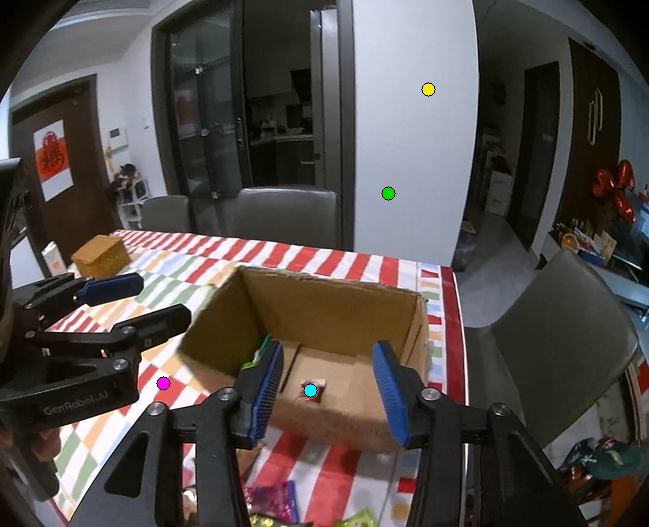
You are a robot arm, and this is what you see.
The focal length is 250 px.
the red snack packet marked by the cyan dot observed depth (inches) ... 11.9
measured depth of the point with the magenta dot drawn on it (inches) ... 12.7
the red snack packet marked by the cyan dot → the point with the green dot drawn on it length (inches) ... 45.5
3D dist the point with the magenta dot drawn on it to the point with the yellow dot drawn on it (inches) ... 54.3
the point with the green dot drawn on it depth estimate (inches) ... 48.5
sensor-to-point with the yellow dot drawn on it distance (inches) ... 33.1
